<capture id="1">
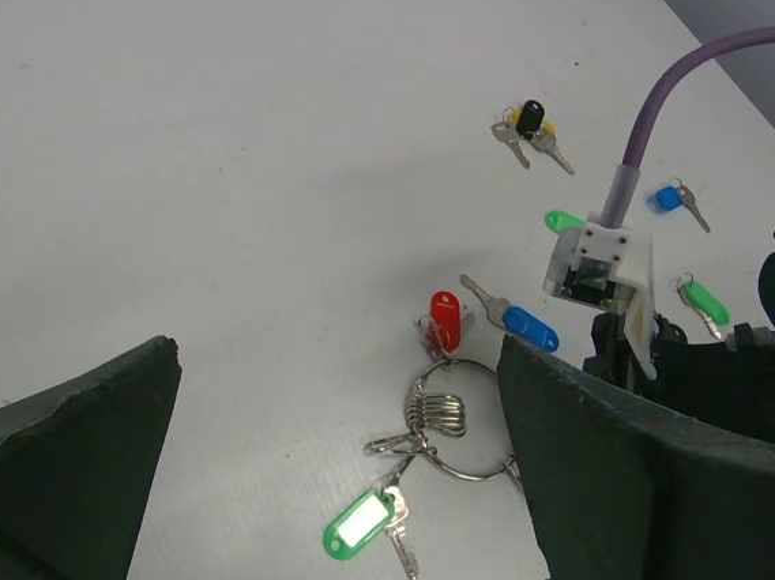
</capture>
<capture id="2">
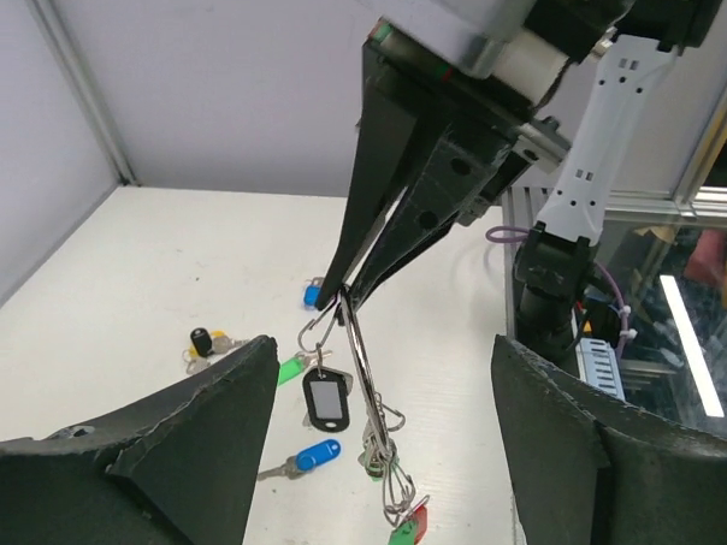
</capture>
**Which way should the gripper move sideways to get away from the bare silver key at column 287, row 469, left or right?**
right

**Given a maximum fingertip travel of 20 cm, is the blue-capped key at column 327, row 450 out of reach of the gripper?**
yes

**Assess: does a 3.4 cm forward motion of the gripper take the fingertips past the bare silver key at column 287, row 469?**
no

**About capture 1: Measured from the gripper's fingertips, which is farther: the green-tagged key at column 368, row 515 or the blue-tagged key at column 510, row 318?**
the blue-tagged key

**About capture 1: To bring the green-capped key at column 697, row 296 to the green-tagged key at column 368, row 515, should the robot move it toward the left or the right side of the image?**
left

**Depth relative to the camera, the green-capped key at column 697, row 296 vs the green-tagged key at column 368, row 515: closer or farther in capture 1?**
farther

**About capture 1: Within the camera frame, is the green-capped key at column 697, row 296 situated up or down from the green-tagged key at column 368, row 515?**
up

